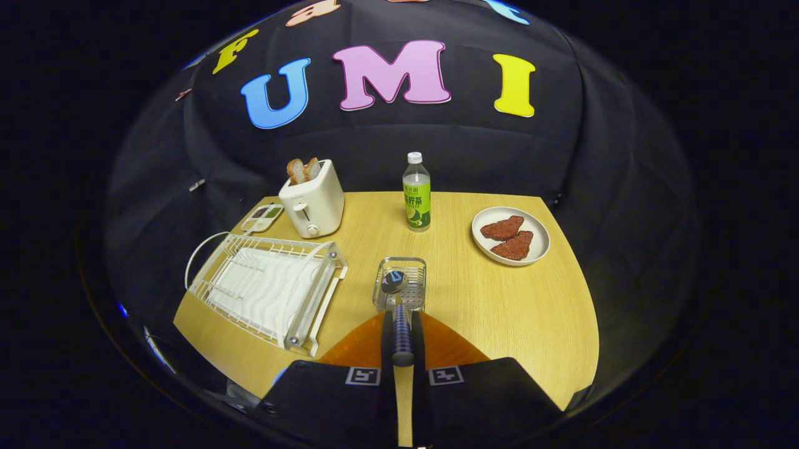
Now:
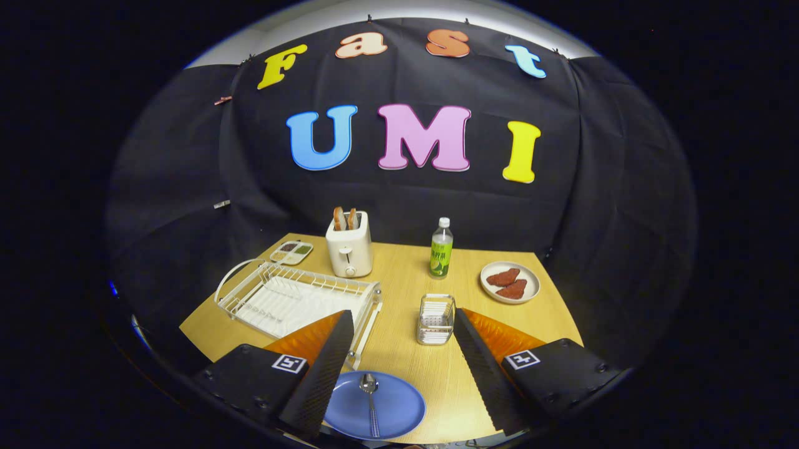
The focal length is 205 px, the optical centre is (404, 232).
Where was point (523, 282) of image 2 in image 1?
[528, 235]
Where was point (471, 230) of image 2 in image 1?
[460, 169]
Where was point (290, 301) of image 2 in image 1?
[255, 274]
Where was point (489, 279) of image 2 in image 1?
[484, 230]
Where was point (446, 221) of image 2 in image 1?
[416, 155]
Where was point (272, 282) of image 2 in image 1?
[241, 255]
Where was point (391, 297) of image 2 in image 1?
[358, 258]
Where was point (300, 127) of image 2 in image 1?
[254, 91]
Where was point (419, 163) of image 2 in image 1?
[388, 99]
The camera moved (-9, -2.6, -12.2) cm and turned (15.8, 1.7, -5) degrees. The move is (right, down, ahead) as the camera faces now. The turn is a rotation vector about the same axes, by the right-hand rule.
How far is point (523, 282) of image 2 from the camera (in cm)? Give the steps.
Same point in image 1: (528, 235)
Lens distortion: too large to triangulate
Depth by eye ~ 52.4 cm
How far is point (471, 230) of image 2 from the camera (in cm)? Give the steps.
Same point in image 1: (460, 169)
Lens distortion: too large to triangulate
Depth by eye ~ 86.5 cm
